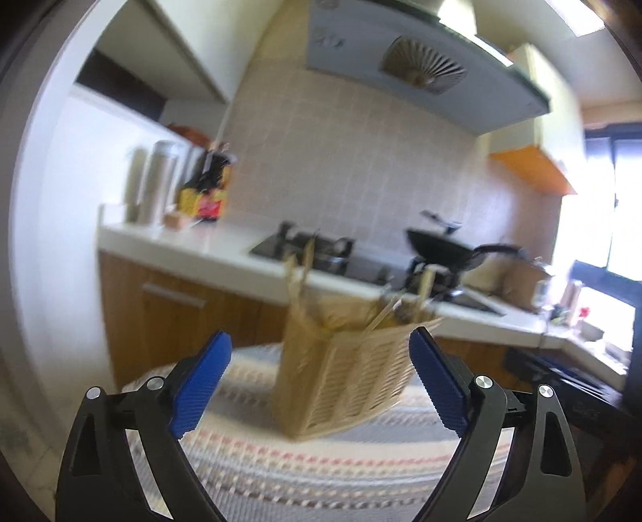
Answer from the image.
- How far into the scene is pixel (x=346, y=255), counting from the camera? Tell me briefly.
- Depth: 73.0 cm.
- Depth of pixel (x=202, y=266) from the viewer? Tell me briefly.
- Depth: 39.0 cm.
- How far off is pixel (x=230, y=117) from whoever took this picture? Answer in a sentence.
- I'd say 84.9 cm.
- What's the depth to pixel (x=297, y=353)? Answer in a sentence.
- It's roughly 20.5 cm from the lens.
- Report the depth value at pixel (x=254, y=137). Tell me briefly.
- Depth: 88.0 cm.
